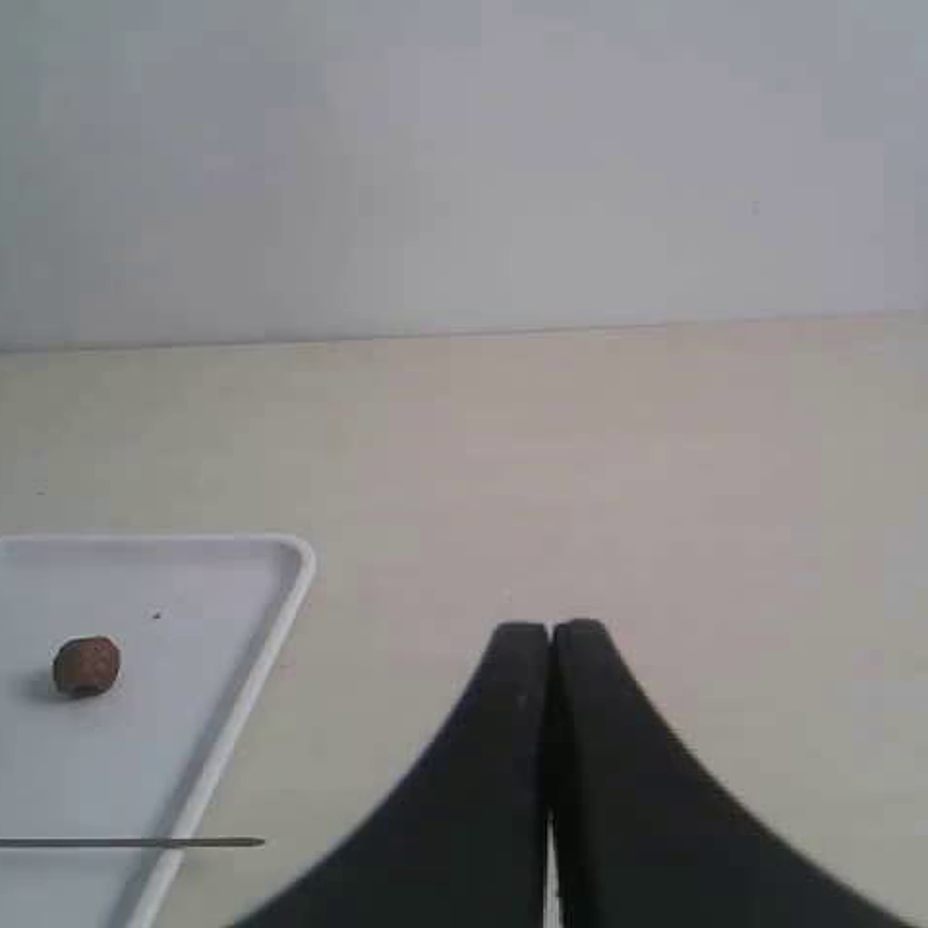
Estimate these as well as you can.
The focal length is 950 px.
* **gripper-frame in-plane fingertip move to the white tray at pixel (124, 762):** Left 6 inches and down 7 inches.
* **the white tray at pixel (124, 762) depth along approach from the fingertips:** 8 inches.
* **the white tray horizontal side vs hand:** Left.
